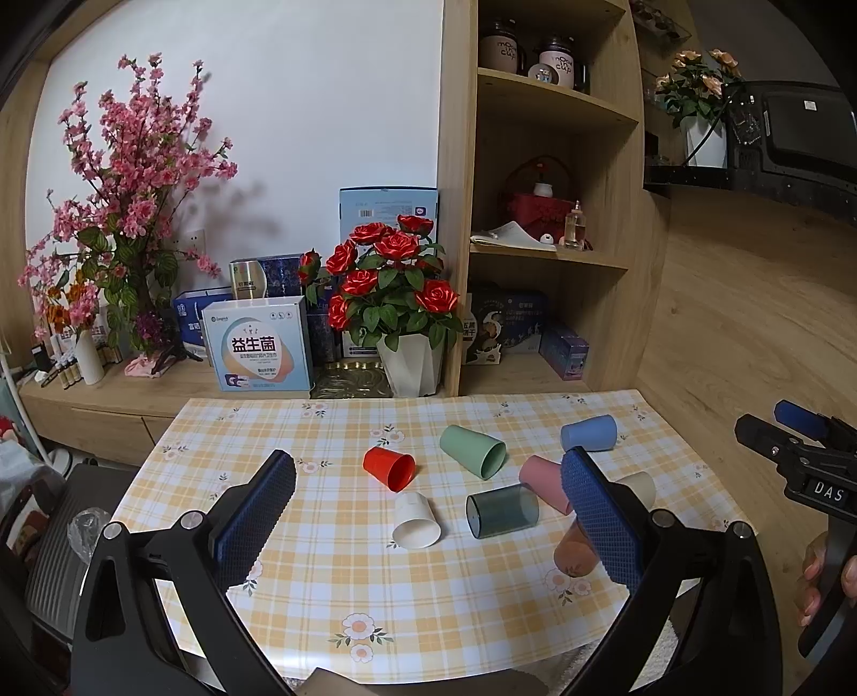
Input: depth of the red cup near (391, 467)
Output: Approximately 479 millimeters.
Input: Width across the green cup near (480, 453), please.
Output: Approximately 63 millimeters.
Input: Camera-to-blue cup near (596, 433) range?
Output: Approximately 563 millimeters.
